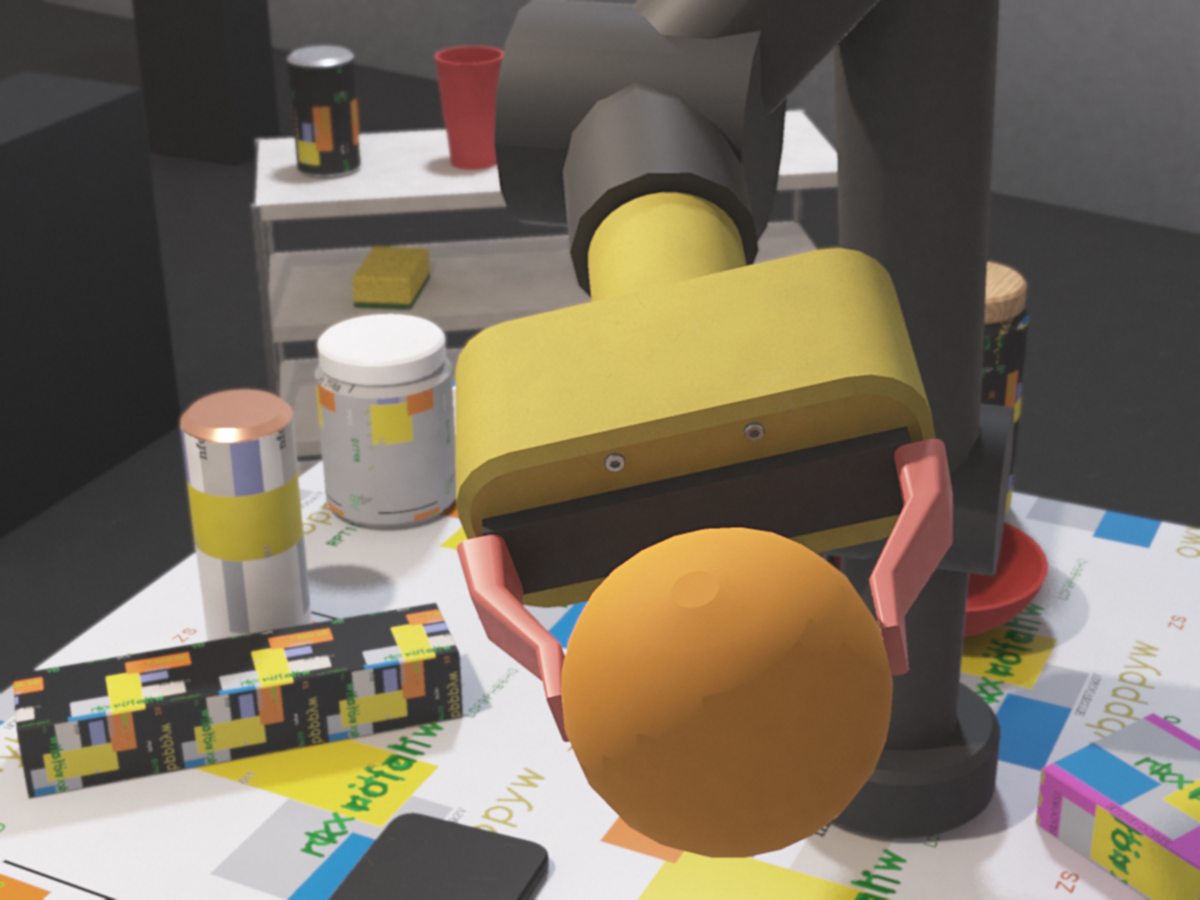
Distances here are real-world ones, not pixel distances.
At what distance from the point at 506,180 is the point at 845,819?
36.6 cm

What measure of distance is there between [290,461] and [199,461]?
0.04 m

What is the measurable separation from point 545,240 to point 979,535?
1434 mm

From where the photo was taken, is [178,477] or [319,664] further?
[178,477]

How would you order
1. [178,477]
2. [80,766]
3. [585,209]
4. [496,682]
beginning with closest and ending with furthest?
[585,209]
[80,766]
[496,682]
[178,477]

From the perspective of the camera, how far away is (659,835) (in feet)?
1.31

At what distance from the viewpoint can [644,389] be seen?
1.513ft

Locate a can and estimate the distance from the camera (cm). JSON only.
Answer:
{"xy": [246, 513], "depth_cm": 90.5}

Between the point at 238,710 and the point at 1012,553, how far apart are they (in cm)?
40.9

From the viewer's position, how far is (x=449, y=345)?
3.25 m

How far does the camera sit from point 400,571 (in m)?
1.04

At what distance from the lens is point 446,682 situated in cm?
89.8

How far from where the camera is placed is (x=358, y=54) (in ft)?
16.07

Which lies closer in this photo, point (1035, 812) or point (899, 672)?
point (899, 672)

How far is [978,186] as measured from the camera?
0.65m

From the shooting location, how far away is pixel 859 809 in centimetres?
81.8

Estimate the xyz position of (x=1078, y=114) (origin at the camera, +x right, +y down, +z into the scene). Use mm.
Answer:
(946, -664, 3764)

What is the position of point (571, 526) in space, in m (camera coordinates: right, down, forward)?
(-0.007, 0.019, 0.461)
